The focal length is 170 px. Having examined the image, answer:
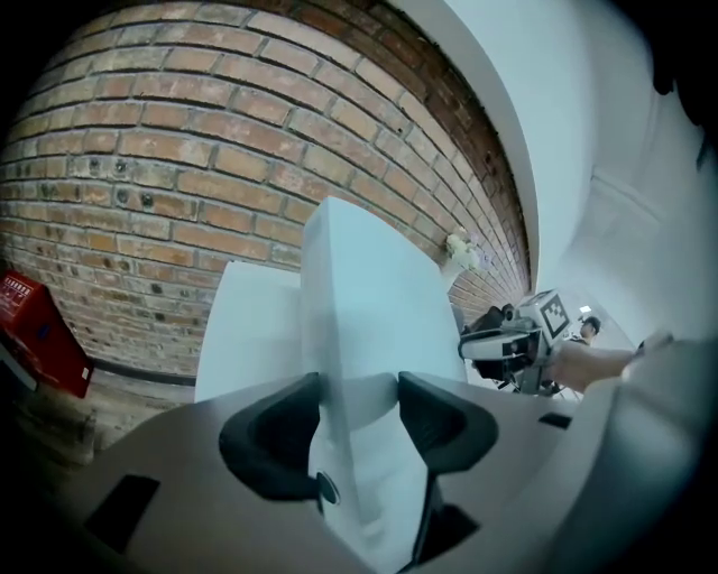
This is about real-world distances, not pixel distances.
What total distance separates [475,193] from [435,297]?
0.626 m

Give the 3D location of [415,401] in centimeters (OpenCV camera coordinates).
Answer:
(2.8, 5.7, 7.4)

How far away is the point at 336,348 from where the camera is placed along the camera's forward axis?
0.094 meters

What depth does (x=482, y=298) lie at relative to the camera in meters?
1.241

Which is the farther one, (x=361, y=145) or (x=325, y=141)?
(x=361, y=145)

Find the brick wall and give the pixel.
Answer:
(168,168)

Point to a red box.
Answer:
[34,331]

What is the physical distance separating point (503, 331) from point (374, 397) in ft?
0.903

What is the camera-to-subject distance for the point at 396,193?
42.6cm

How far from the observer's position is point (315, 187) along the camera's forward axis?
0.346 m

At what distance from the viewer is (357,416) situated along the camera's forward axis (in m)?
0.080

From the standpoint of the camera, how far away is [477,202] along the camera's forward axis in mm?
555

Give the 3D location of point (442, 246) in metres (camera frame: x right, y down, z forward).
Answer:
(0.335, -0.171, 0.633)

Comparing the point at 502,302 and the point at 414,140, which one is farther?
the point at 502,302

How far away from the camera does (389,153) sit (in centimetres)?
34.9

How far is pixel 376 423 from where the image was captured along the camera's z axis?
0.086 meters

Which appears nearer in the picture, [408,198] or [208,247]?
[208,247]

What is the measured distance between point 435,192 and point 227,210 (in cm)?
57.0

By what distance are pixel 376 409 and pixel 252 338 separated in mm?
244
